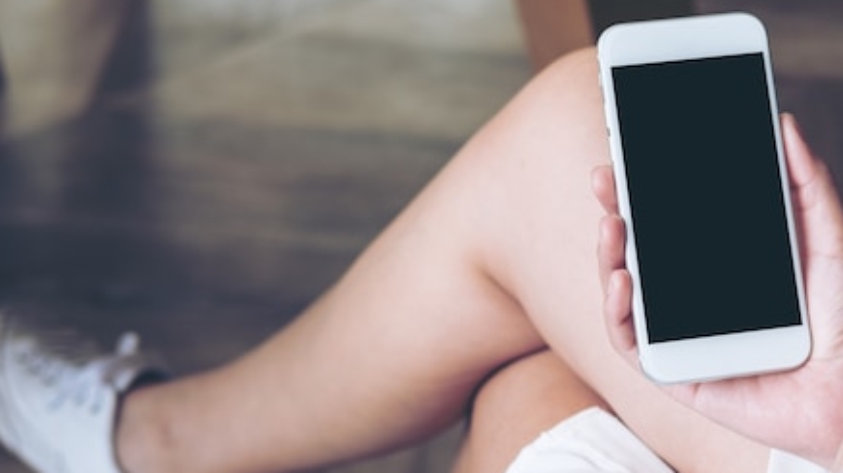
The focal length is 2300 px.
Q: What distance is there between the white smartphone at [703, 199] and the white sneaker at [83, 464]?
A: 45.3 cm
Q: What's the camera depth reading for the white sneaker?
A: 122.4 cm
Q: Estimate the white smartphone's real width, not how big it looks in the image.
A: 6.7 cm
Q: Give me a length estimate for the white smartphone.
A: 14.5 cm
